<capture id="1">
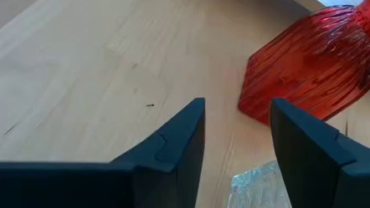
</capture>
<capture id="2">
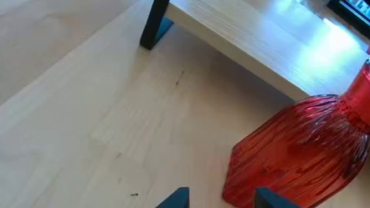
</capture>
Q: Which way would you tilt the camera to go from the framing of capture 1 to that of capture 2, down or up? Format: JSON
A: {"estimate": "up"}
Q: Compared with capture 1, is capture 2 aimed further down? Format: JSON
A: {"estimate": "no"}
